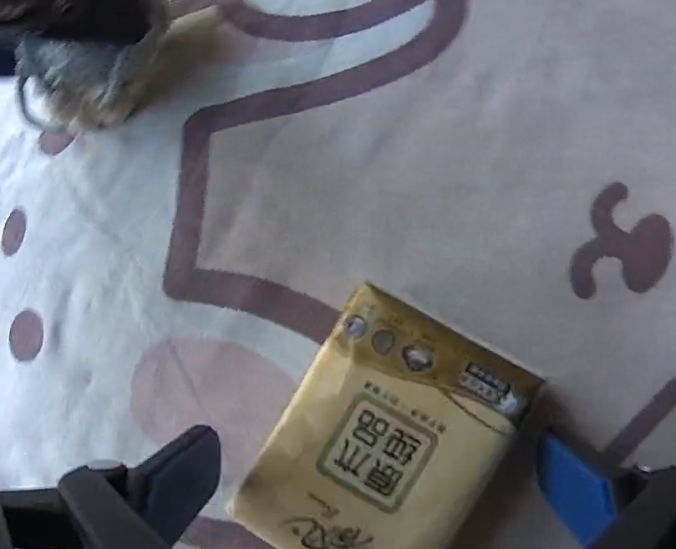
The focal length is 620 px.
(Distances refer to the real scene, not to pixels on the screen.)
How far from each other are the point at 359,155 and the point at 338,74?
32 millimetres

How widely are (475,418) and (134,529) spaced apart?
2.94 inches

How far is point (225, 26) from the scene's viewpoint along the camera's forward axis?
0.731 ft

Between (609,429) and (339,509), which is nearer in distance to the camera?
(339,509)

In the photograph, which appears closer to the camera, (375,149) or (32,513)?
(32,513)

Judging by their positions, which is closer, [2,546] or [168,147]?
[2,546]

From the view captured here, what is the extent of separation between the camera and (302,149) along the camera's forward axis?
0.656 feet

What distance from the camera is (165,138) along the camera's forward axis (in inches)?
8.57

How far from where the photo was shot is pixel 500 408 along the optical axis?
12.4 centimetres

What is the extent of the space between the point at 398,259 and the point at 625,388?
75mm

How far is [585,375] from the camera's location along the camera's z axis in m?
0.161

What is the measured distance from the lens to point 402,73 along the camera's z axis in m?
0.196

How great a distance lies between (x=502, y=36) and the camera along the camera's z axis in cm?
19.0

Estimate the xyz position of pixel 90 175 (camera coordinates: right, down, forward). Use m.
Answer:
(-0.096, -0.038, 0.225)

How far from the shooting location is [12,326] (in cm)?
22.2

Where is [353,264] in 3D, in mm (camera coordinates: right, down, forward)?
(4, -3, 186)

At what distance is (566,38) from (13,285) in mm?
224

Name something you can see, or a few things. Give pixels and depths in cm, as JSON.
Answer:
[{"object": "yellow tissue pack", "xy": [388, 455], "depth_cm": 12.6}]
